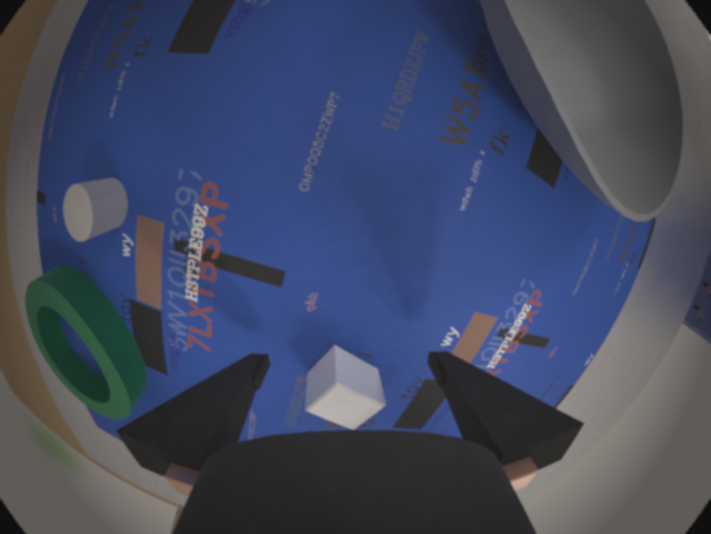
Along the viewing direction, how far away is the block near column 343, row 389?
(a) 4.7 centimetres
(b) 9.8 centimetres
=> (b) 9.8 centimetres
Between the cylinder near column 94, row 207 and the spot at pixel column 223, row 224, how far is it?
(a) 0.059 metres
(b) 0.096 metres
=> (a) 0.059 metres
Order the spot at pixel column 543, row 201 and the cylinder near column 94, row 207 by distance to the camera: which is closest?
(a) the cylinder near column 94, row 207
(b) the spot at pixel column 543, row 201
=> (a) the cylinder near column 94, row 207
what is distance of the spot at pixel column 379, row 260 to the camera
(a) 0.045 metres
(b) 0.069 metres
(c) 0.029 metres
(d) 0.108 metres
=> (d) 0.108 metres
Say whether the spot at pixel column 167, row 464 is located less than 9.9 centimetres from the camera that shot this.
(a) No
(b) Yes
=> (b) Yes
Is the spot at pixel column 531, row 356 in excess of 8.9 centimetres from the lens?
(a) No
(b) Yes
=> (b) Yes
